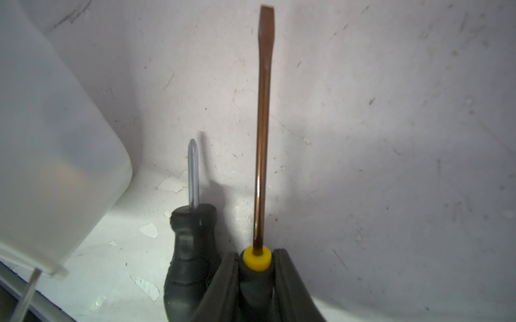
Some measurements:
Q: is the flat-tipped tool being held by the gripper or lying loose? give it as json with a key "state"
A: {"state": "held"}
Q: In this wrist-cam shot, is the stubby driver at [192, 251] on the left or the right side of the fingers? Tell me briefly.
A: Relative to my fingers, the stubby driver at [192, 251] is on my left.
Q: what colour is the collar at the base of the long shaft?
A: it's yellow.
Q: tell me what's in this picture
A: two screwdrivers are on a scuffed pale surface, the longer one between dark gripper fingers, with a whitish translucent plastic object off to the left.
